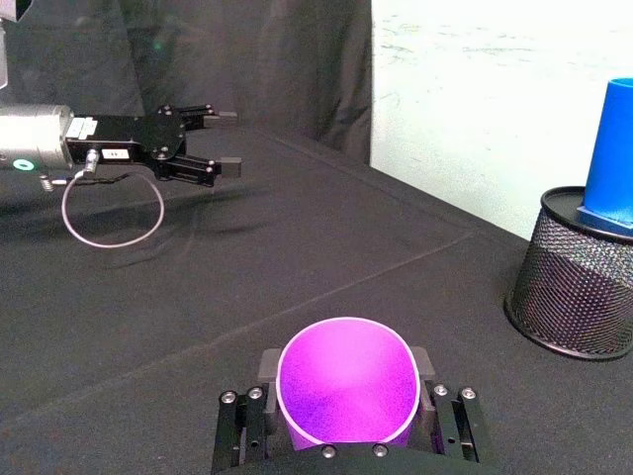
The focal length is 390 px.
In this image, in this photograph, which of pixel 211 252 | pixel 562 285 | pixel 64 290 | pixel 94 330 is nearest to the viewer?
pixel 562 285

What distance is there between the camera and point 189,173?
1.136ft

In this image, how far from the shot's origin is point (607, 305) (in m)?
0.251

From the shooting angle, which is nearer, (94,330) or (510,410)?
(510,410)

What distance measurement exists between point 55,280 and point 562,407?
41.2 cm

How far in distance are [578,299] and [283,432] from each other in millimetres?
210

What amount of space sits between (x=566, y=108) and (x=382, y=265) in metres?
0.451

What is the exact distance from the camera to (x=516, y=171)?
697mm

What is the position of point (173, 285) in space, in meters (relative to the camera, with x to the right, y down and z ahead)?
(-0.127, 0.042, 0.348)

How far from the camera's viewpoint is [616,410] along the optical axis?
0.783 feet

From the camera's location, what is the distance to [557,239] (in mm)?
257

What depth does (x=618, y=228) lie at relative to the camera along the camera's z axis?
0.795 ft

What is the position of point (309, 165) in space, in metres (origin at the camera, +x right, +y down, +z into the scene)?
(-0.011, -0.116, 0.624)

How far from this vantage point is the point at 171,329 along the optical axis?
300 millimetres

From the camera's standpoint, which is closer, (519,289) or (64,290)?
(519,289)

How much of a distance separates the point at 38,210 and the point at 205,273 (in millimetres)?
275

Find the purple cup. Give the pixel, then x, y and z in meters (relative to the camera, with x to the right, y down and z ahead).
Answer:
(347, 381), at (0.014, 0.063, 0.170)

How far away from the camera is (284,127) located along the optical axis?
831 mm
